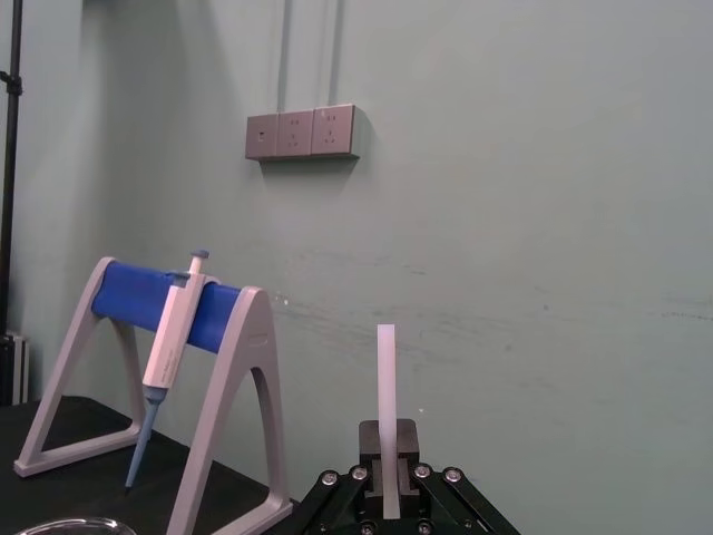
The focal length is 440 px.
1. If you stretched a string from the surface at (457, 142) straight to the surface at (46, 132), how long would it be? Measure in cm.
Approximately 149.1 cm
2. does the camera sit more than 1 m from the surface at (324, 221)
No
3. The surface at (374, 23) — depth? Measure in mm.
Approximately 796 mm
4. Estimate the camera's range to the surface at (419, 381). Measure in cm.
Approximately 75.1 cm
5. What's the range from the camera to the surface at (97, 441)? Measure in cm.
Approximately 61.3 cm
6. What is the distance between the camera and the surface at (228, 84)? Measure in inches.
Approximately 39.6 in
